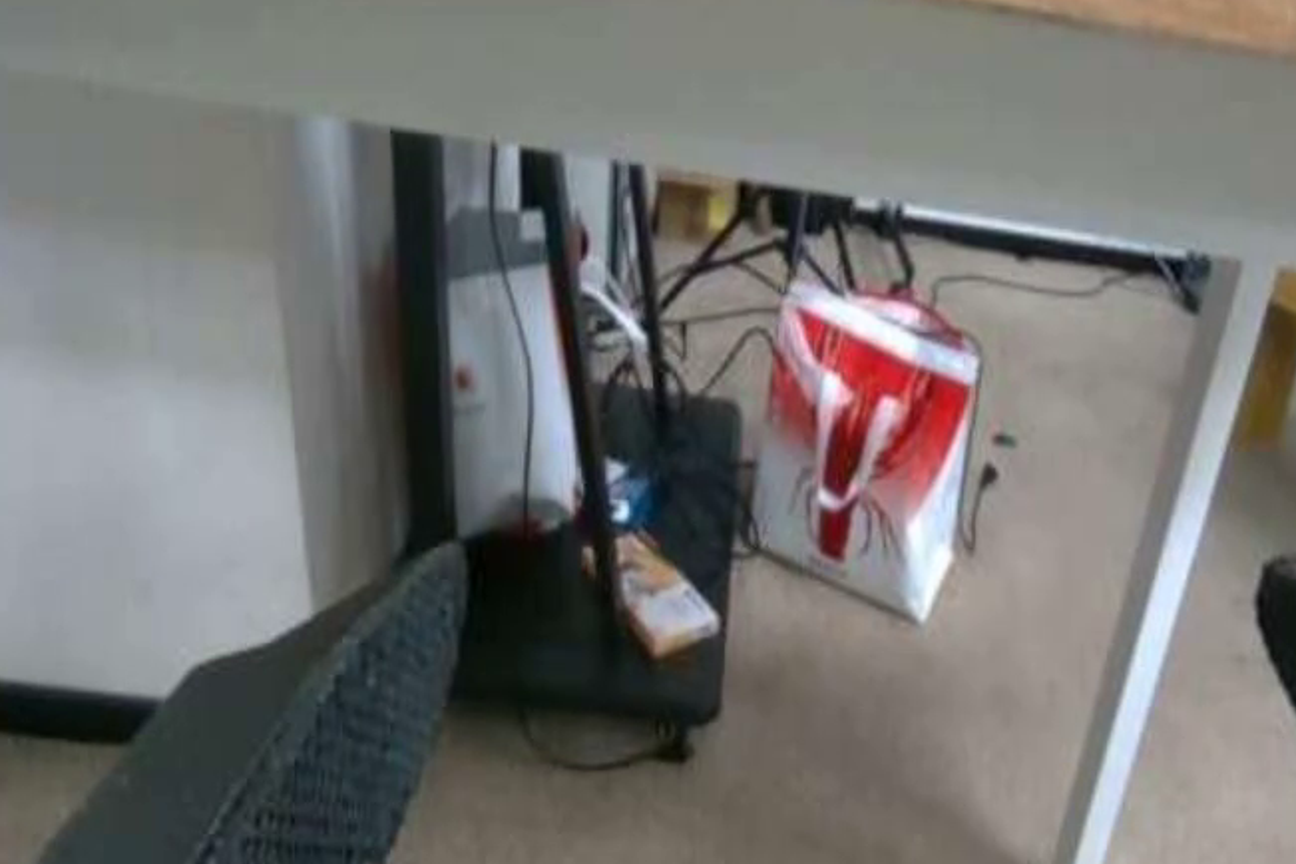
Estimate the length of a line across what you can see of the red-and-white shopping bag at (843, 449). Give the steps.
True size ≈ 28.7 cm
Opposite edges: (764, 438), (963, 467)
Size in pixels = √((963 - 764)² + (467 - 438)²) = 201 px
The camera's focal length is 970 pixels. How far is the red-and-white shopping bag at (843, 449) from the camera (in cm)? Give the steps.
Depth = focal length · true size / size in pixels = 970 · 28.7 / 201 = 138.5 cm
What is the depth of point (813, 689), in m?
1.256
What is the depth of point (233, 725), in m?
0.080
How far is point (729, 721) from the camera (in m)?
1.188
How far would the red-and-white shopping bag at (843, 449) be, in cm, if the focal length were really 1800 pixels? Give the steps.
Depth = focal length · true size / size in pixels = 1800 · 28.7 / 201 = 257.0 cm
